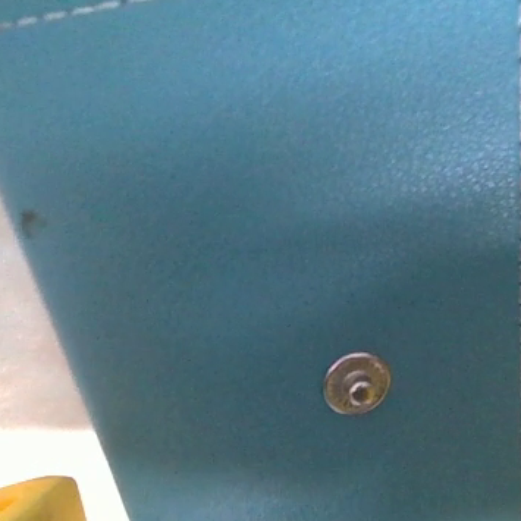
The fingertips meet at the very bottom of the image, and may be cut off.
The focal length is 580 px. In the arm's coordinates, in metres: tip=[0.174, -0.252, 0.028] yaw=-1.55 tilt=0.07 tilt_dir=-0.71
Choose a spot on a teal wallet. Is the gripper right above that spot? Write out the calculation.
Teal wallet: pixel (292, 235)
Where the gripper would land: (315, 509)
Error right in the image ~ -0.003 m
Error up in the image ~ 0.049 m
Image right, in the arm's axes = (cos(yaw), sin(yaw)) = (cos(-1.55), sin(-1.55)) = (0.021, -1.000)
Image up, in the arm's axes = (-sin(yaw), cos(yaw)) = (1.000, 0.021)
Move = error right * image right + error up * image up = -0.003 * (0.021, -1.000) + 0.049 * (1.000, 0.021) = (0.049, 0.004) m
Target = tip + move = (0.174, -0.252) + (0.049, 0.004) = (0.223, -0.248) m
Distance to move = sqrt(0.049**2 + 0.004**2) = 0.049 m
Lined up (within 0.02 m)? 0.049 >= 0.02, so no
